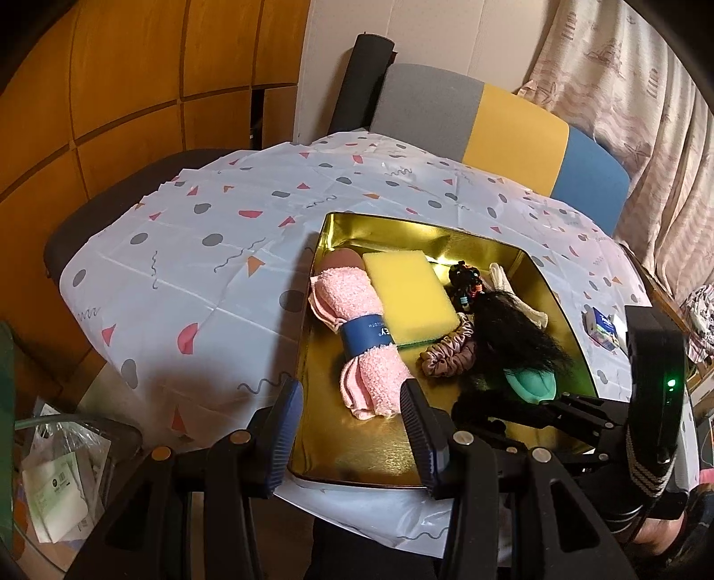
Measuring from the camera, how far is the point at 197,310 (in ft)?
0.805

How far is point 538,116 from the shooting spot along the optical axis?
0.647 m

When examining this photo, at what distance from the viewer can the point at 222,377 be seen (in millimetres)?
206

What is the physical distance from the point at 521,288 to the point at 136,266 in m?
0.519

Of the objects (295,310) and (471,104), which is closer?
(295,310)

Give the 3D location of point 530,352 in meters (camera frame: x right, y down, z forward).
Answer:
(0.153, 0.035, 0.196)

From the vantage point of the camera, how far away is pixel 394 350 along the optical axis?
8.05 inches

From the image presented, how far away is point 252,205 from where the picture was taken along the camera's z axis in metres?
0.388

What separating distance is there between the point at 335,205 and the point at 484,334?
29.9 centimetres

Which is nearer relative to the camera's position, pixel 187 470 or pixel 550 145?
pixel 187 470

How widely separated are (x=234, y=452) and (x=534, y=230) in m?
0.742

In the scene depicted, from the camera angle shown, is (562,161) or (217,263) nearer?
(217,263)

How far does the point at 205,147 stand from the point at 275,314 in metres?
0.911

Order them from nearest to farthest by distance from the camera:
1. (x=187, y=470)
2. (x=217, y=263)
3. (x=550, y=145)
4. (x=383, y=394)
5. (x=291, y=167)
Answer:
1. (x=187, y=470)
2. (x=383, y=394)
3. (x=217, y=263)
4. (x=291, y=167)
5. (x=550, y=145)

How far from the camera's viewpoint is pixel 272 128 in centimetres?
106.3

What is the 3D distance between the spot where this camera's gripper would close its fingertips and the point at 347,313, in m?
0.082

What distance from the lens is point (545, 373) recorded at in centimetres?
20.5

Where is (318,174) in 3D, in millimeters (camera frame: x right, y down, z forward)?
(-65, -275, 496)

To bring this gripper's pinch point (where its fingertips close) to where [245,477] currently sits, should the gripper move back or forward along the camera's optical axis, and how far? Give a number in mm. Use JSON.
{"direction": "back", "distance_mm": 67}

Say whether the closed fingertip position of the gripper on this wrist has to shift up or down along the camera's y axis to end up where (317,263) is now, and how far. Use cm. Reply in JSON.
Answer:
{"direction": "up", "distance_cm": 8.0}

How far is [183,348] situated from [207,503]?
205 millimetres

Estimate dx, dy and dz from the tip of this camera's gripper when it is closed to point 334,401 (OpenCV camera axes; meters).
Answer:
(-0.012, 0.036, 0.079)

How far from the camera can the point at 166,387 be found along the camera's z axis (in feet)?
0.635

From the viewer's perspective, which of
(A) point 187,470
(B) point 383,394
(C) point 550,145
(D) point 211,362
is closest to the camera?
(A) point 187,470

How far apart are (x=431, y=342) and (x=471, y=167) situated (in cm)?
89.9

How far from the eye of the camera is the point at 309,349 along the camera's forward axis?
23.8 cm

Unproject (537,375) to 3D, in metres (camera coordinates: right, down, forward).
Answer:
(0.171, 0.059, 0.204)
